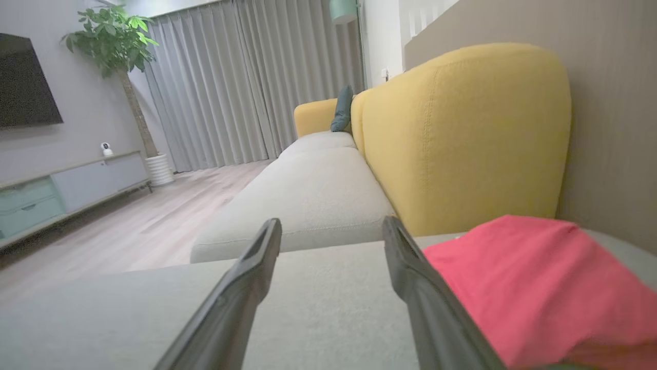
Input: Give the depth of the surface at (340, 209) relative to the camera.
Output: 0.66 m
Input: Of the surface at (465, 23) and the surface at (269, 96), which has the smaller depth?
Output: the surface at (465, 23)
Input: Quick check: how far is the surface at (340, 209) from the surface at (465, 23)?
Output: 0.77 m
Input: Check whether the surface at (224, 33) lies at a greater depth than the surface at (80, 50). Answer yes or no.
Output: yes
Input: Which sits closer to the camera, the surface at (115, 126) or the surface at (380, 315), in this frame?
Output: the surface at (380, 315)
